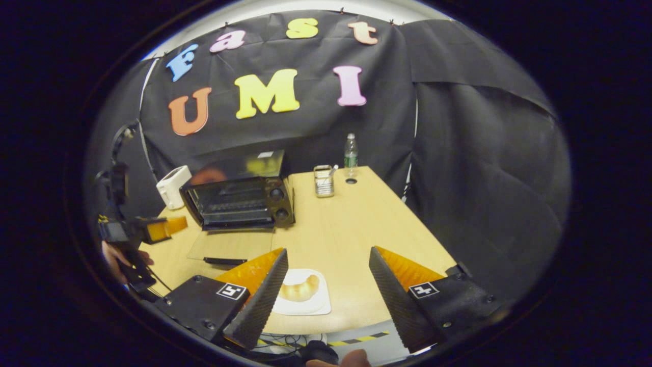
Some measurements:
Report the depth value at the spot at x=339, y=166. Give it in mm. Tell me briefly.
The spot at x=339, y=166 sits about 974 mm away.
Report the depth value at the spot at x=440, y=234. Give it in mm. Tell me briefly.
The spot at x=440, y=234 sits about 790 mm away.
Report the depth value at the spot at x=408, y=76. Give it in mm. Tell me briefly.
The spot at x=408, y=76 sits about 726 mm away.
Report the depth value at the croissant at x=300, y=289. Give it in mm. Tell me briefly.
The croissant at x=300, y=289 sits about 284 mm away.
Report the depth value at the spot at x=380, y=242. Give it in mm. Tell me briefly.
The spot at x=380, y=242 sits about 404 mm away.
Report the depth value at the spot at x=369, y=228. Give it in mm. Tell me briefly.
The spot at x=369, y=228 sits about 460 mm away.
Kindly provide the distance between the croissant at x=300, y=289 and the spot at x=408, y=76. Give it in mm. Tell me briefly.
Straight line: 1305 mm.
